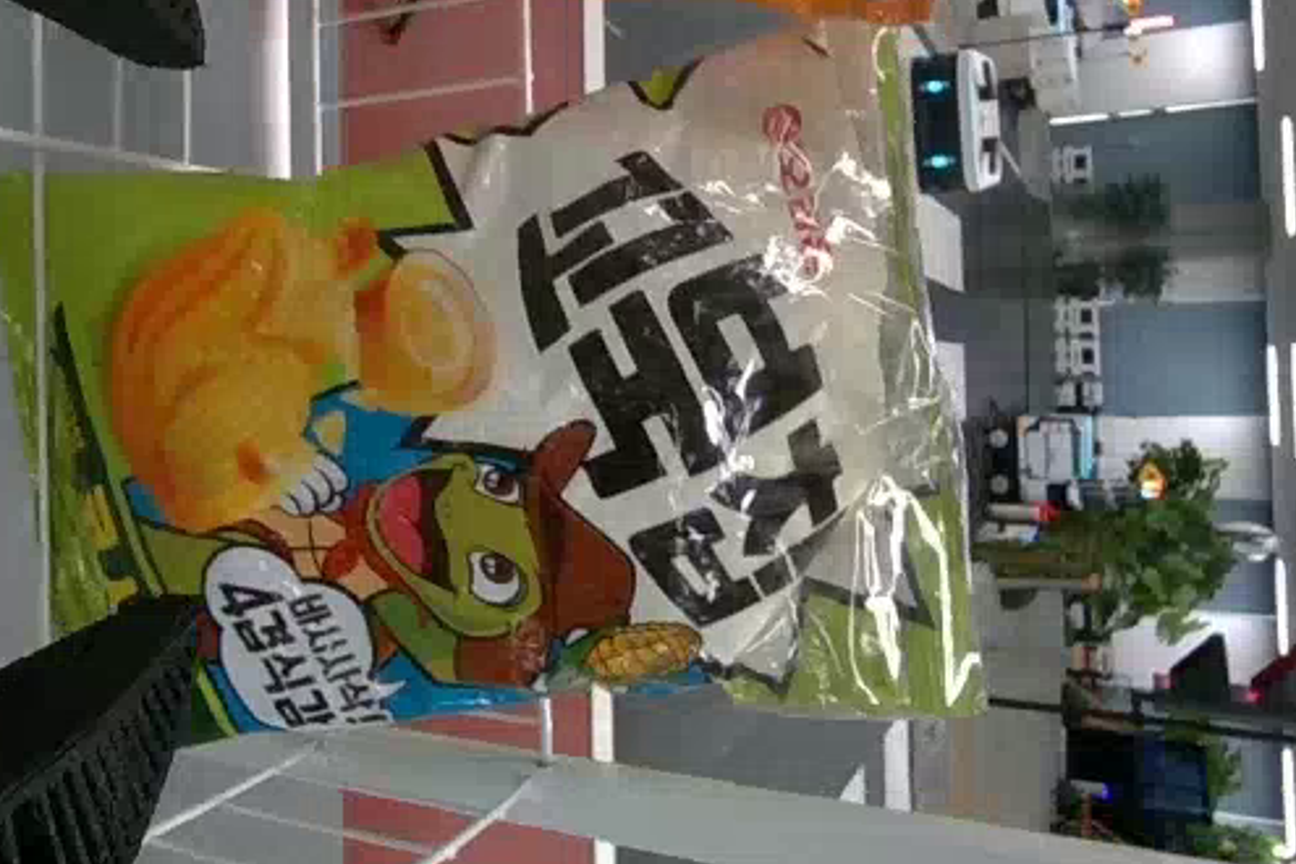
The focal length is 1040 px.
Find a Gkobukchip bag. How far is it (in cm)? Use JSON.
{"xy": [532, 414], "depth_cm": 23.3}
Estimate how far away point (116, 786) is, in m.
0.12
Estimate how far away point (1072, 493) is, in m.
7.41
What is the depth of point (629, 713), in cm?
260.7
